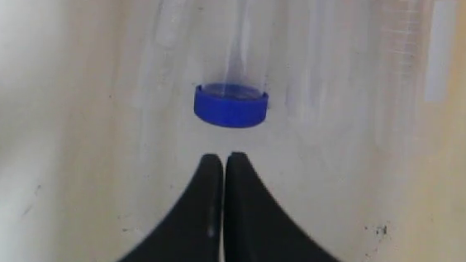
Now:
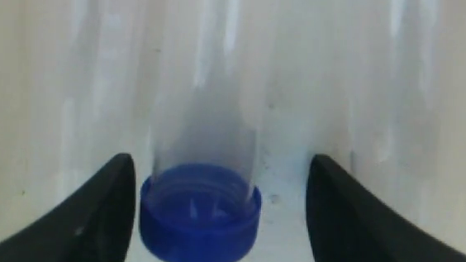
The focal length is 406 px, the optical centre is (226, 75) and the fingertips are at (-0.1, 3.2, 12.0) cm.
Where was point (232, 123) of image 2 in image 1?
[249, 65]
